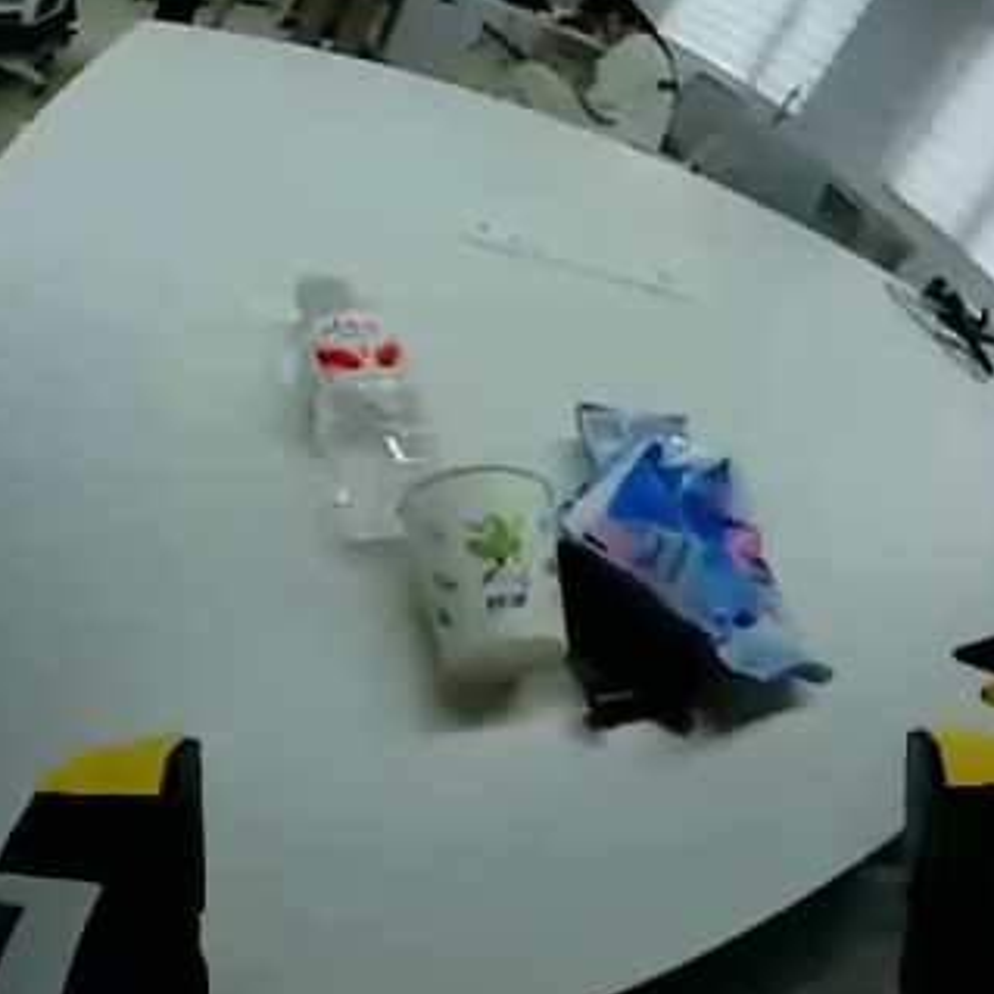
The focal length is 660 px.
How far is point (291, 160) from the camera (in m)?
0.57
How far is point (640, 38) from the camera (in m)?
2.12
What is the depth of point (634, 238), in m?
0.81
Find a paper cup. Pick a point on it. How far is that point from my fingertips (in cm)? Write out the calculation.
Where the fingertips would meet: pixel (540, 708), depth ≈ 12.4 cm
Paper cup: pixel (475, 521), depth ≈ 27.8 cm
Ahead = object depth - fingertip depth = 27.8 - 12.4 = 15.4 cm
Right of the fingertips ≈ -3.1 cm
Down from the fingertips ≈ -2.2 cm
Total distance = √(ahead² + right² + down²) = √(15.4² + (-3.1)² + (-2.2)²) = 15.9 cm
